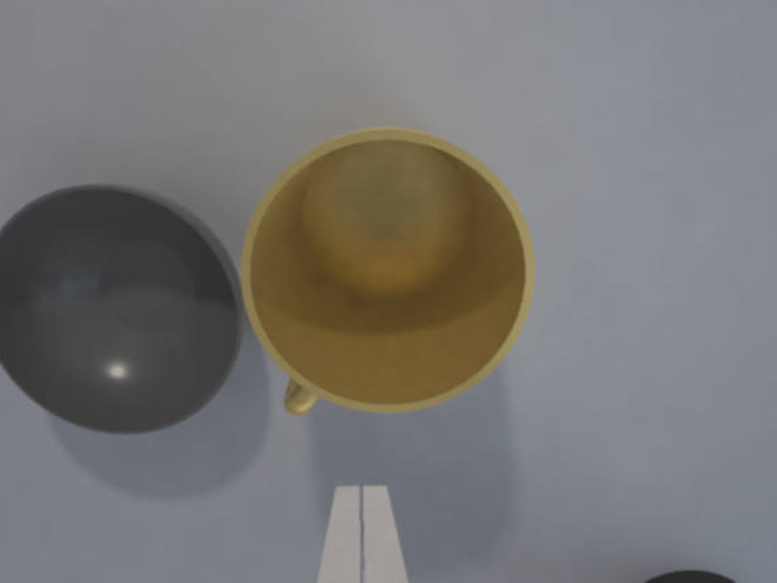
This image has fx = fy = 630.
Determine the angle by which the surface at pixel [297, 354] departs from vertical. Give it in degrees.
1 deg
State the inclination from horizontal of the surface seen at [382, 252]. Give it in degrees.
0 deg
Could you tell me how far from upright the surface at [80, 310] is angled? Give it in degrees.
59 deg
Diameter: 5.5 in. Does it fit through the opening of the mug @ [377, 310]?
nope
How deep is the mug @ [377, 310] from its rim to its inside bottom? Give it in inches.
4.1 in
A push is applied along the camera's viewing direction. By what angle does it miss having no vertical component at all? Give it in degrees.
73 deg
